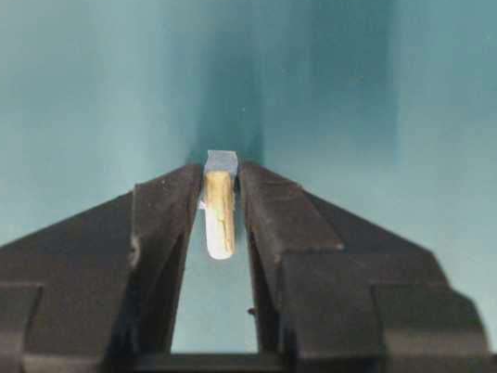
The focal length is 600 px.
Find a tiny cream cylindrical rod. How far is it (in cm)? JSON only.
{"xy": [220, 214], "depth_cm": 17.9}
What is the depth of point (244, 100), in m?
0.18
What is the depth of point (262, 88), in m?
0.18
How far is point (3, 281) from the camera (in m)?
0.08
